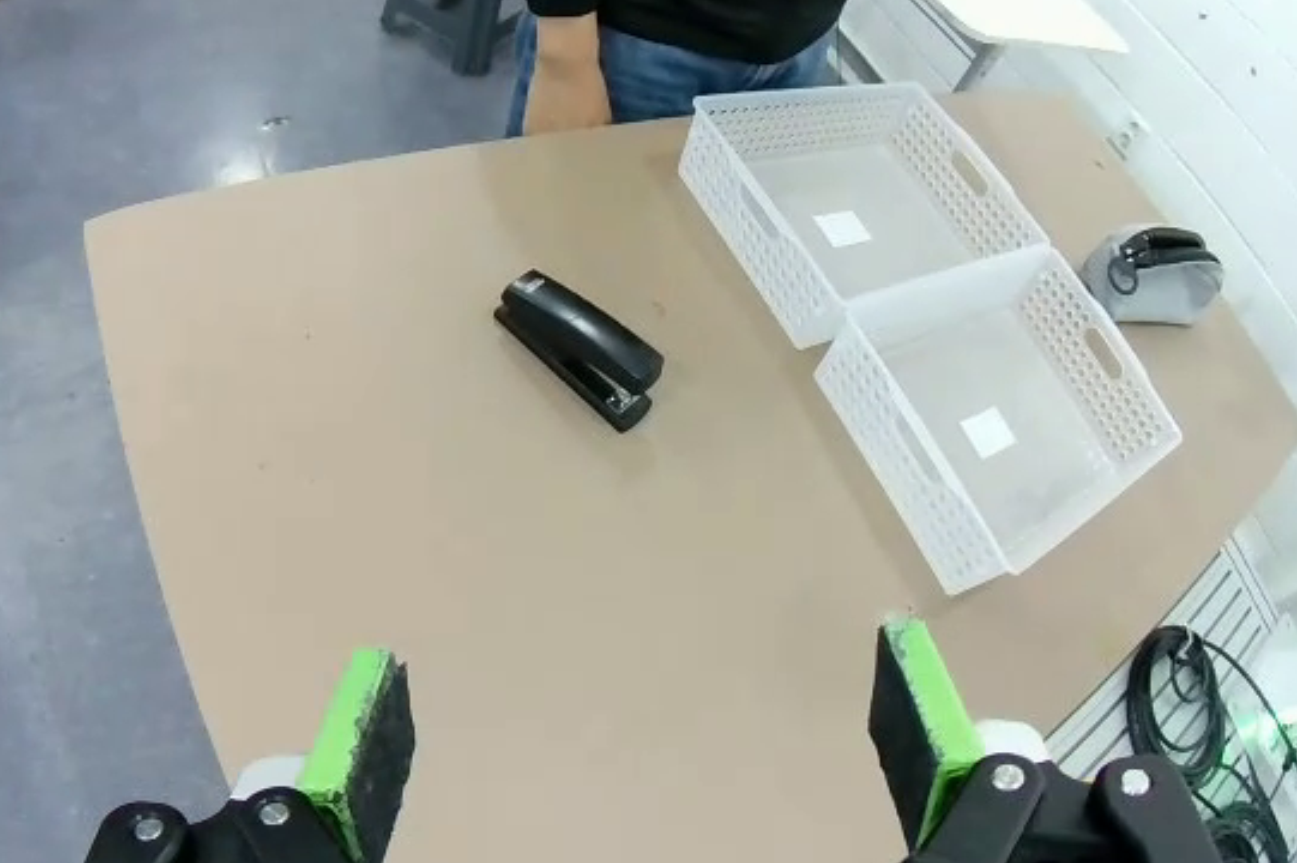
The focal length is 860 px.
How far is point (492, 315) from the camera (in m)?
0.578
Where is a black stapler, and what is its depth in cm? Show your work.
Pixel: (576, 346)
Endpoints: (556, 373), (609, 314)
Size in the image = √((609 − 556)² + (373 − 314)²) = 79 px
Real size ≈ 5.3 cm
Depth = focal length × real size / size in the image = 860 × 5.3 / 79 = 57.7 cm
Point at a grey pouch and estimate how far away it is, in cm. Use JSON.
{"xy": [1154, 276], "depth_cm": 76.9}
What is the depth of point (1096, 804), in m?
0.091
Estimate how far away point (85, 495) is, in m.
1.306
